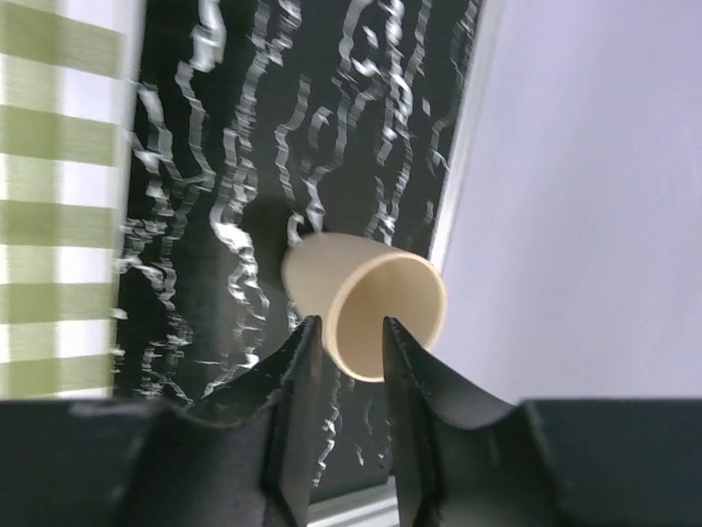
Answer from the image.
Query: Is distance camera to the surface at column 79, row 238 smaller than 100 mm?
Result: no
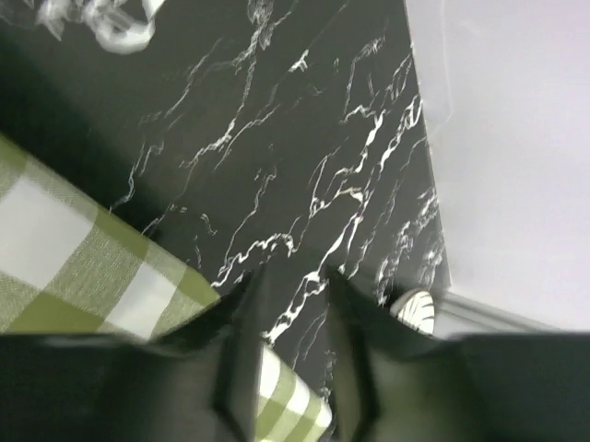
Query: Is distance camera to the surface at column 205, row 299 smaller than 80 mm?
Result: no
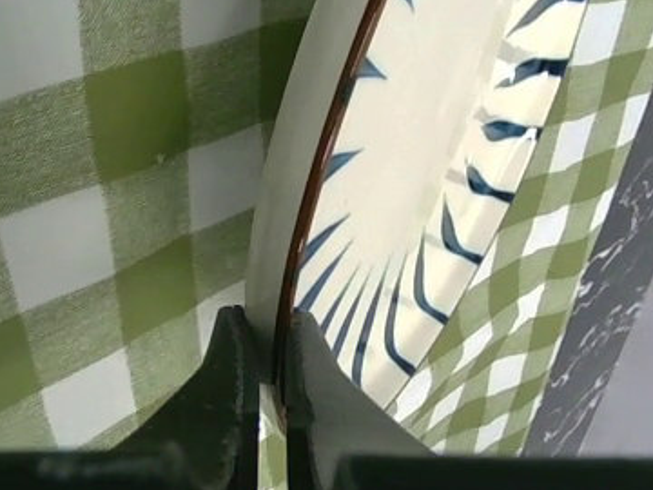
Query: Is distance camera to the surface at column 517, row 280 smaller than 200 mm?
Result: no
